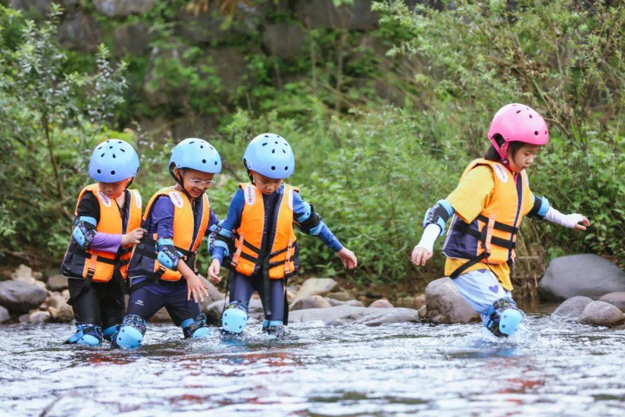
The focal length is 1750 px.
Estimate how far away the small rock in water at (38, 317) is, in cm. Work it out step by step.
Opposite edges: (28, 317), (50, 317)
Real size ~ 22.7 cm
Size in pixels = 50 - 28 = 22 px
Distance = focal length * real size / size in pixels = 1750 * 22.7 / 22 = 1805.7 cm
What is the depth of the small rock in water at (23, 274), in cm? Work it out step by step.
Opposite edges: (12, 279), (35, 279)
Real size ~ 26.8 cm
Size in pixels = 35 - 12 = 23 px
Distance = focal length * real size / size in pixels = 1750 * 26.8 / 23 = 2039.1 cm
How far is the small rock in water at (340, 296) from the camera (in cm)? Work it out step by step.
Opposite edges: (327, 297), (352, 294)
Real size ~ 27.9 cm
Size in pixels = sqrt((352 - 327)**2 + (297 - 294)**2) = 25 px
Distance = focal length * real size / size in pixels = 1750 * 27.9 / 25 = 1953.0 cm
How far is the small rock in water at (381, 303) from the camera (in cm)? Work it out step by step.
Opposite edges: (369, 305), (393, 305)
Real size ~ 23.6 cm
Size in pixels = 393 - 369 = 24 px
Distance = focal length * real size / size in pixels = 1750 * 23.6 / 24 = 1720.8 cm
